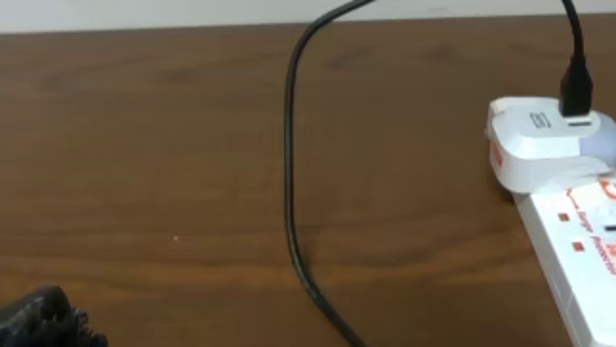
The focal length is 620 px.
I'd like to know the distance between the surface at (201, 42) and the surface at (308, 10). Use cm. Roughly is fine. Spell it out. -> Eleven centimetres
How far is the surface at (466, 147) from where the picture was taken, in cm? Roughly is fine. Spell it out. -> Forty-one centimetres
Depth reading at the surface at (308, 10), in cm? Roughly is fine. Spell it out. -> Sixty-one centimetres
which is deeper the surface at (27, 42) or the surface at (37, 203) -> The surface at (27, 42)
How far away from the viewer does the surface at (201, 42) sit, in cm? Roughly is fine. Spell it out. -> Fifty-eight centimetres
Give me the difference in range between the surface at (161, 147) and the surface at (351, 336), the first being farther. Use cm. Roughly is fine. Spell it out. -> Fifteen centimetres
